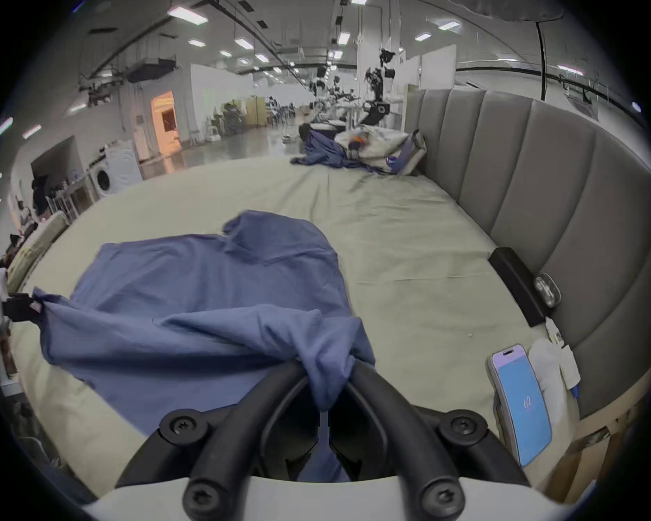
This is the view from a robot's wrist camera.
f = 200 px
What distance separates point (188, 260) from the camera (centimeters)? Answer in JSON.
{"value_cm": 27.8}
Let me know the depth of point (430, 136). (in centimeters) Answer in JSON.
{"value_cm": 54.6}
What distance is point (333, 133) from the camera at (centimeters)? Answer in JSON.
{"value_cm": 330.3}
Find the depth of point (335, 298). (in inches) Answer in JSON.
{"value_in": 9.3}
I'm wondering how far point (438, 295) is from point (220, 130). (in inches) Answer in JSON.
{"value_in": 281.7}
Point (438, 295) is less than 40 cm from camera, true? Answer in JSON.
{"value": true}
